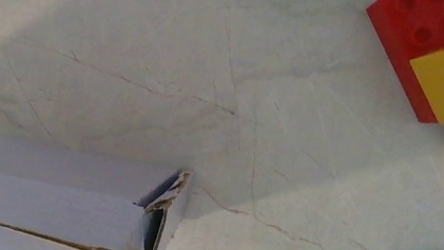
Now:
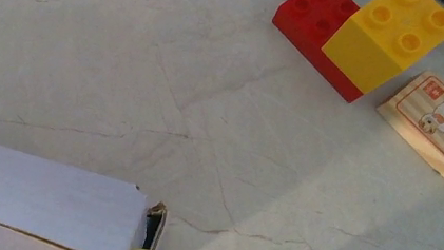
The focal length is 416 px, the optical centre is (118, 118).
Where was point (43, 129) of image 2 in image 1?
[93, 69]
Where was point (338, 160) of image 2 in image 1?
[383, 178]
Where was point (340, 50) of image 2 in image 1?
[431, 72]
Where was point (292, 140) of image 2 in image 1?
[342, 145]
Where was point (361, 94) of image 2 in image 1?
[436, 122]
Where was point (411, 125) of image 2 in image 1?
out of view
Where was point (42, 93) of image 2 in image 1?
[99, 32]
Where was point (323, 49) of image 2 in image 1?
[412, 62]
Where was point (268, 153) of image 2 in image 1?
[312, 151]
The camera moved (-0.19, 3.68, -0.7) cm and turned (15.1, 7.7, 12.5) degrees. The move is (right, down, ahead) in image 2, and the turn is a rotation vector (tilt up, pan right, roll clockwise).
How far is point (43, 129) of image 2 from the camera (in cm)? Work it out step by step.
Same point in image 1: (93, 69)
Lens distortion: small
Corrected for the turn = (93, 69) rotated by (-15.1, -7.7, -12.5) degrees = (38, 192)
Parallax in y = 192 - 129 = 63 px
Pixels from centre = 192 - 118 = 74 px
Depth = (focal length × move down - pixels from centre × move ahead) / parallax = (416 × 3.68 - 74 × (-0.7)) / 63 = (1530.88 - (-51.8)) / 63 = 1582.68 / 63 = 25.1 cm
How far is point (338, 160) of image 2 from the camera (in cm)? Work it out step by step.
Same point in image 1: (383, 178)
Lens distortion: small
Corrected for the turn = (383, 178) rotated by (-15.1, -7.7, -12.5) degrees = (340, 233)
Parallax in y = 233 - 160 = 73 px
Pixels from centre = 233 - 118 = 115 px
Depth = (focal length × move down - pixels from centre × move ahead) / parallax = (416 × 3.68 - 115 × (-0.7)) / 73 = (1530.88 - (-80.5)) / 73 = 1611.38 / 73 = 22.1 cm
